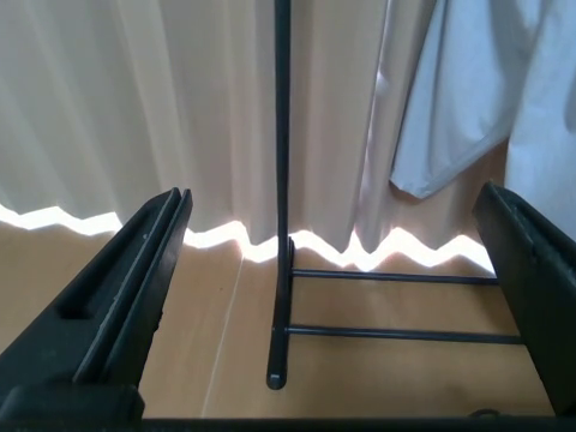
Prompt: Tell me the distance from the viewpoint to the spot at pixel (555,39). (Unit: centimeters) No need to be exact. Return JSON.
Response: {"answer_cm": 49}

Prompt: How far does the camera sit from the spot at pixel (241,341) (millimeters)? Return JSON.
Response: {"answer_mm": 885}

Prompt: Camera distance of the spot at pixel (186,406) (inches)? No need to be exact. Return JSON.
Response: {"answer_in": 31}

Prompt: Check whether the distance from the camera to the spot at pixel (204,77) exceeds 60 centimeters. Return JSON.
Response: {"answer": true}

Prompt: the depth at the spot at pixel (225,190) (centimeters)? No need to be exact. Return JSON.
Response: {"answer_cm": 101}

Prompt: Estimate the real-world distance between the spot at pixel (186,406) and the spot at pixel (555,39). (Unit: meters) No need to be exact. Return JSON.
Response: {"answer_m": 0.87}

